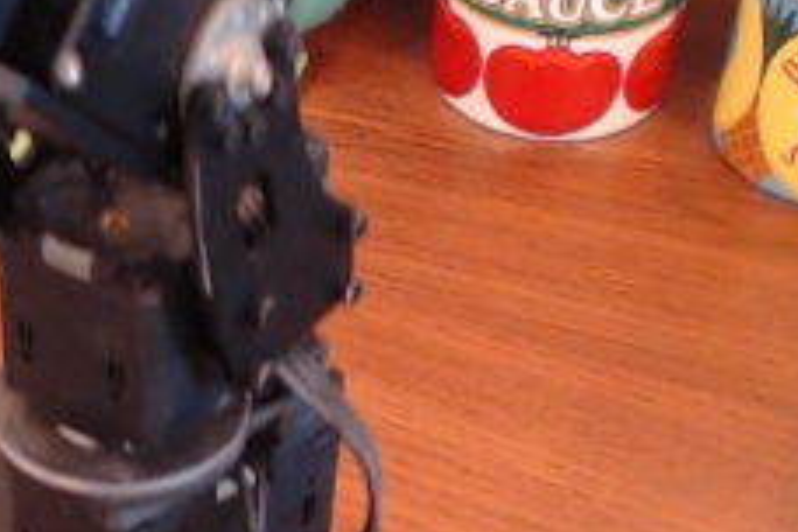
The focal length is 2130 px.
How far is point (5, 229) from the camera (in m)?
0.293
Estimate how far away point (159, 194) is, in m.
0.297
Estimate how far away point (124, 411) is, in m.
0.300
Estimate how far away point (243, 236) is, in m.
0.278
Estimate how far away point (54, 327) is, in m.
0.298
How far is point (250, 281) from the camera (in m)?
0.286
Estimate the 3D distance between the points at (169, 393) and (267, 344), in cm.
1.6
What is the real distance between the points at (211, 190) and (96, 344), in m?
0.037
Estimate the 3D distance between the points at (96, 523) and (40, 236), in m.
0.047
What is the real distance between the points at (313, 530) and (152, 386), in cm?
5.9
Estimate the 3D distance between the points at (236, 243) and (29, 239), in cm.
3.1
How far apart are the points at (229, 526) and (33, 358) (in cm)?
4.4
